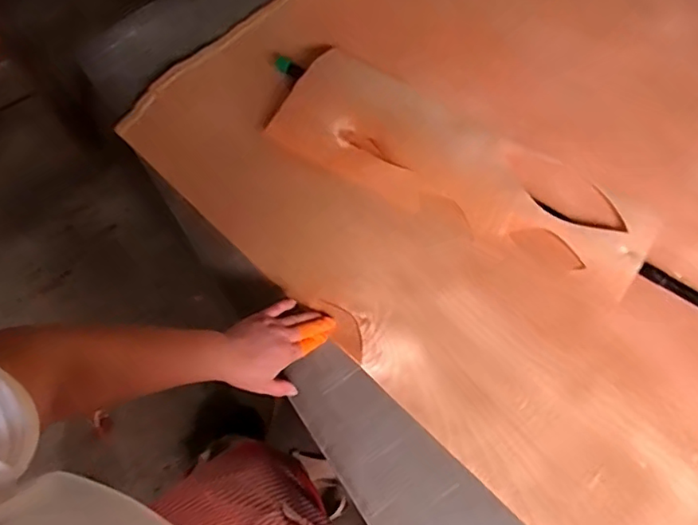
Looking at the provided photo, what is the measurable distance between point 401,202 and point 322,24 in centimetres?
32.6

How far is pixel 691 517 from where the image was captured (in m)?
0.60

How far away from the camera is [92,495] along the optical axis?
293mm

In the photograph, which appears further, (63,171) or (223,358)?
(63,171)

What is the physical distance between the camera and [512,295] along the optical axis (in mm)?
721

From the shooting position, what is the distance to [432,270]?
2.427 feet

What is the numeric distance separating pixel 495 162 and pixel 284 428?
2.801ft

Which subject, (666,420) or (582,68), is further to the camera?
(582,68)

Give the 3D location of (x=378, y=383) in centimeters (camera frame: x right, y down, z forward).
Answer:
(3.5, 14.6, 68.4)

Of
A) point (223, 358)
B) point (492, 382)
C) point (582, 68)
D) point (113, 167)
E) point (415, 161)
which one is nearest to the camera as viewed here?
point (223, 358)

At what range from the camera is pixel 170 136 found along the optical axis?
845 mm

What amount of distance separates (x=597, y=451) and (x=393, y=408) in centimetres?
23.3

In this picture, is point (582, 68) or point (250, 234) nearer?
point (250, 234)

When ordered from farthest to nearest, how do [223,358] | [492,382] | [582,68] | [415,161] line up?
[582,68]
[415,161]
[492,382]
[223,358]

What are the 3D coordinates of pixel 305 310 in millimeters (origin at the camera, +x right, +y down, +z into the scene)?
(-56, 62, 722)

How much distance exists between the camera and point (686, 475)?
623mm

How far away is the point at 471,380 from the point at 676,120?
49.8 centimetres

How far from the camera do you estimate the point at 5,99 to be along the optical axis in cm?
184.0

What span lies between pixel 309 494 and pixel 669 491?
0.43 metres

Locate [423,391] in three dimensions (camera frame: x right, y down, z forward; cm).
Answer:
(8.9, 15.4, 67.7)

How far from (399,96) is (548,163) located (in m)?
0.23

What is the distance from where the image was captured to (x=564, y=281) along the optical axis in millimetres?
718

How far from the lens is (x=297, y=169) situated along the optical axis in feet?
2.63
